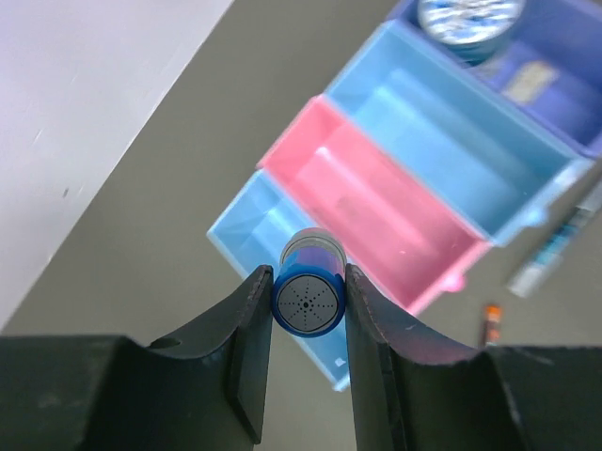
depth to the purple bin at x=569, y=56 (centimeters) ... 27.4
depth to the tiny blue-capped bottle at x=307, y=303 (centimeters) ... 12.4
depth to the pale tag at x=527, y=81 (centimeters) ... 28.6
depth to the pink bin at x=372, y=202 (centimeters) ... 33.6
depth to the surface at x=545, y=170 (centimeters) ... 27.3
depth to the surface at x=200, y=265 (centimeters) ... 40.1
